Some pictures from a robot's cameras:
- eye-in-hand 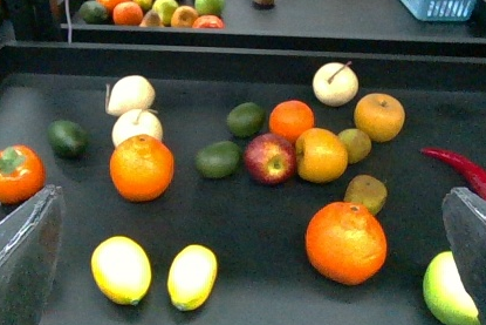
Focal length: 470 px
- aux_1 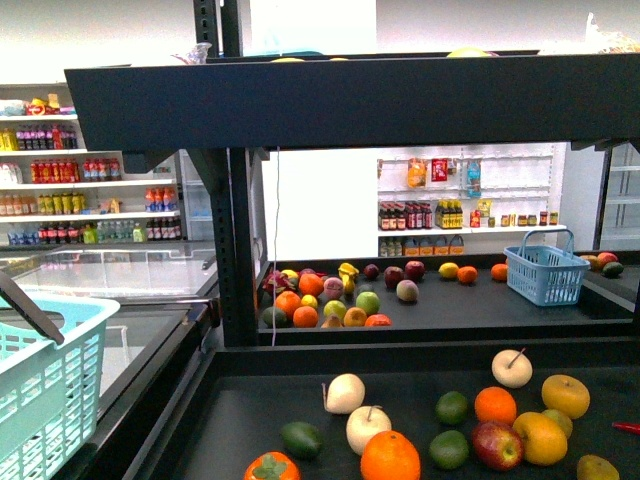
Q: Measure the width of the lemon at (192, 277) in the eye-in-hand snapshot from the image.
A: 60mm
